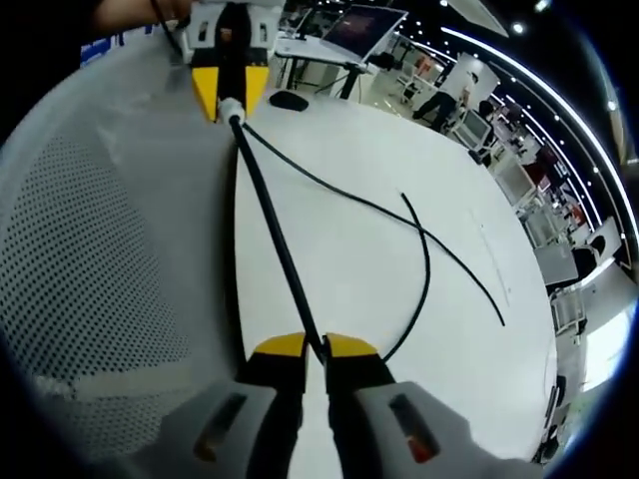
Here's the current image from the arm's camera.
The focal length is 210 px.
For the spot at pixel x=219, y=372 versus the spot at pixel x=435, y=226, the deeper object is the spot at pixel x=435, y=226.
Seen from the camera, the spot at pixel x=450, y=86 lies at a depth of 2283 millimetres.
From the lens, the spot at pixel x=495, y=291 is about 345 millimetres away.
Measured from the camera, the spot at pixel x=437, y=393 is 202 millimetres away.
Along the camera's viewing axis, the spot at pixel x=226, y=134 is 324 millimetres out.
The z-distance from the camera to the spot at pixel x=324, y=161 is 364 millimetres.
